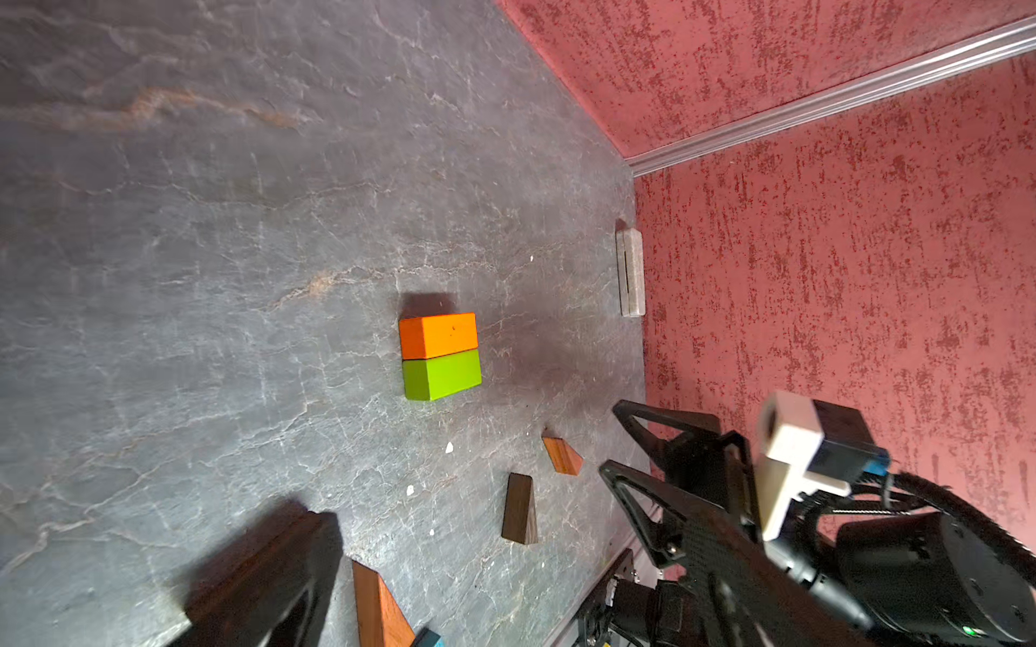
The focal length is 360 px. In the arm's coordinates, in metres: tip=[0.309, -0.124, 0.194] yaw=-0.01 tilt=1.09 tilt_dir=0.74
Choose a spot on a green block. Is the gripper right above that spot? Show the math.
Green block: at (440, 376)
Spot straight below the gripper: (241, 457)
Offset right in the image ≈ 0.117 m
Offset up in the image ≈ 0.045 m
Image right, in the arm's axes = (cos(yaw), sin(yaw)) = (cos(-0.01), sin(-0.01)) = (1.000, -0.010)
Image up, in the arm's axes = (-sin(yaw), cos(yaw)) = (0.010, 1.000)
Move = offset right * image right + offset up * image up = 0.117 * (1.000, -0.010) + 0.045 * (0.010, 1.000) = (0.117, 0.044) m
New position = tip + move = (0.309, -0.124) + (0.117, 0.044) = (0.426, -0.080) m
Length of the move = sqrt(0.117^2 + 0.044^2) = 0.125 m
Lined up (within 0.02 m)? 0.125 >= 0.02, so no
